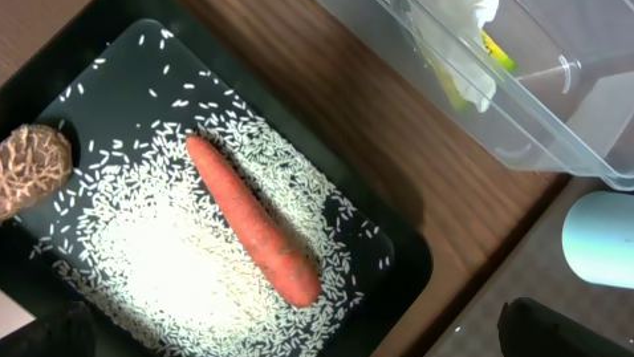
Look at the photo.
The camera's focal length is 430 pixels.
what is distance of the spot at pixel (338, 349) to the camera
approx. 12.1 inches
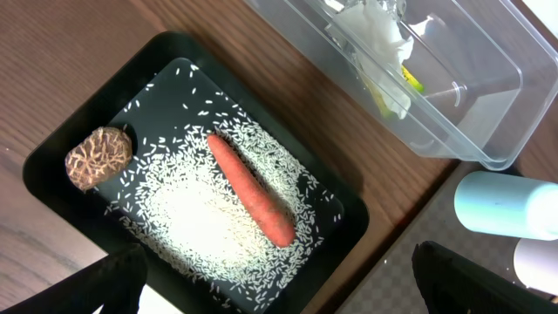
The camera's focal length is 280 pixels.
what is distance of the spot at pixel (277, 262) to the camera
approx. 12.0 inches
